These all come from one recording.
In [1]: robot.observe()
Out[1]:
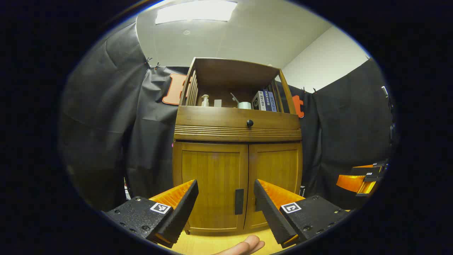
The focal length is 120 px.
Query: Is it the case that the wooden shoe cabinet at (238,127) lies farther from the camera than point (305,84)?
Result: nope
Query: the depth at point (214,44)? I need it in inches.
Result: 51 inches
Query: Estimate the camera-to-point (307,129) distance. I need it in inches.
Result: 38 inches
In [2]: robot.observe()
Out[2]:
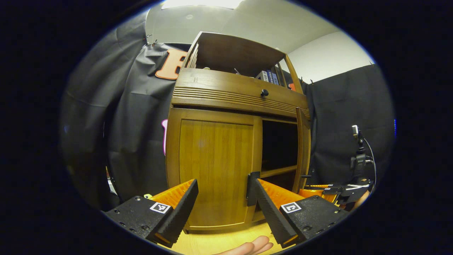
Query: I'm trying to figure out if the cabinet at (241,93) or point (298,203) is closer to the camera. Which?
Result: point (298,203)
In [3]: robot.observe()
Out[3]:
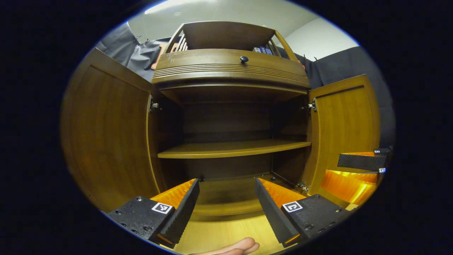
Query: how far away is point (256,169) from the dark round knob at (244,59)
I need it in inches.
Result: 27 inches
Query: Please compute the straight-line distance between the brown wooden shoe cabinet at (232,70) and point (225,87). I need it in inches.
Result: 2 inches
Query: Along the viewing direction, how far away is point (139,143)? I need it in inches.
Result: 8 inches
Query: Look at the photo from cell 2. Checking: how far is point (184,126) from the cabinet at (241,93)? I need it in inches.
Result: 8 inches
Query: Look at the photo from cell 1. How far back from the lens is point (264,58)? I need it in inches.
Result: 63 inches
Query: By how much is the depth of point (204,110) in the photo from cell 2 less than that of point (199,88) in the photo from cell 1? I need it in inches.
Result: 21 inches
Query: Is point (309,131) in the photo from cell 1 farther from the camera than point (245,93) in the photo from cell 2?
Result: yep
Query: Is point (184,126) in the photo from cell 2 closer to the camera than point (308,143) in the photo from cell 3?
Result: yep
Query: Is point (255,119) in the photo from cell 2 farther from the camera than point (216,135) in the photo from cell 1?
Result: nope
